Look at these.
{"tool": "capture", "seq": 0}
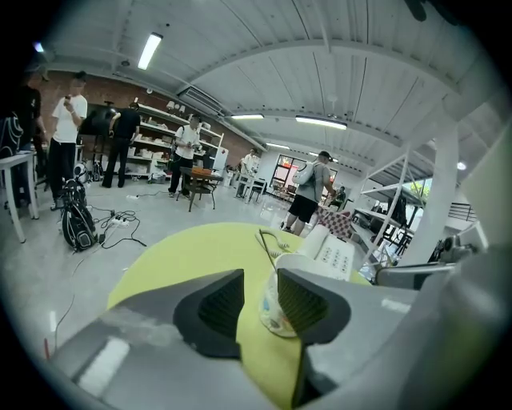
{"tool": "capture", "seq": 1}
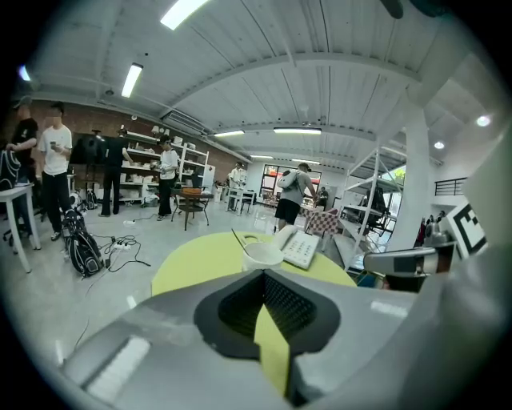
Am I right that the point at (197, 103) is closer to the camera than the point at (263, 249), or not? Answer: nope
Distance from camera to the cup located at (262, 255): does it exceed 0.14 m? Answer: yep
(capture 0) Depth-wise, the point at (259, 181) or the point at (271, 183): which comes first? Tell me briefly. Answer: Closer: the point at (259, 181)
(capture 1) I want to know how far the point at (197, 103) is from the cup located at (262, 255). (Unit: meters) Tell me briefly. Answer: Close to 3.58 m.
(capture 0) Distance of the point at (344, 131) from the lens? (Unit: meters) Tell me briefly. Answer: 2.30 m or so.
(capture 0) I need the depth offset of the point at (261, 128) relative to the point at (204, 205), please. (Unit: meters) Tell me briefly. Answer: It's 1.87 m deeper.
